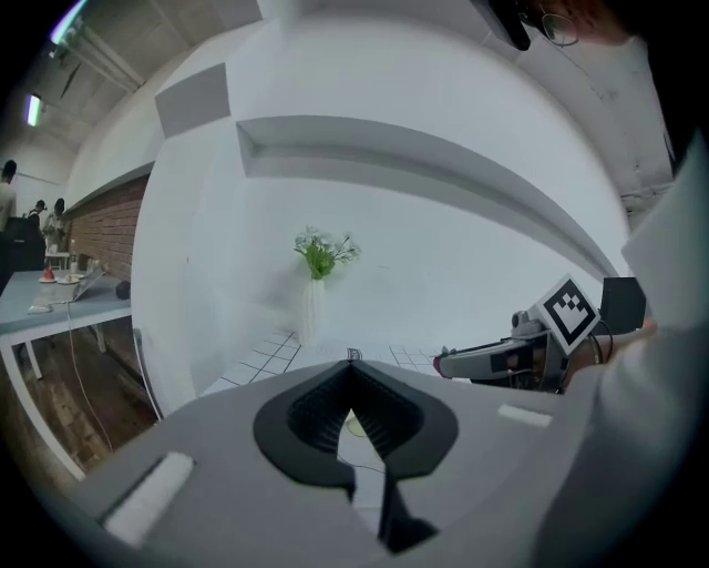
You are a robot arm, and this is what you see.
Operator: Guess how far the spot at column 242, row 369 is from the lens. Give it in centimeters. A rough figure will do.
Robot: 30
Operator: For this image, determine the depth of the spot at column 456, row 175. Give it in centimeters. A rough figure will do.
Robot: 59
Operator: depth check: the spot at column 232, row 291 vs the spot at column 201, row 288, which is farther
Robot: spot at column 232, row 291
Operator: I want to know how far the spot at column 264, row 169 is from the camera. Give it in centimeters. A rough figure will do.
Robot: 55
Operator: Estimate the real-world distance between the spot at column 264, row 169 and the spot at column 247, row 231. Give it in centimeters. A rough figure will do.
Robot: 27
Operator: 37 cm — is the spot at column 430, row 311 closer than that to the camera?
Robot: Nope.
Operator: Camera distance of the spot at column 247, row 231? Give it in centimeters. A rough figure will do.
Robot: 56
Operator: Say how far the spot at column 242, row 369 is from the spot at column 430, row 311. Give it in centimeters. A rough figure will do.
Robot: 63
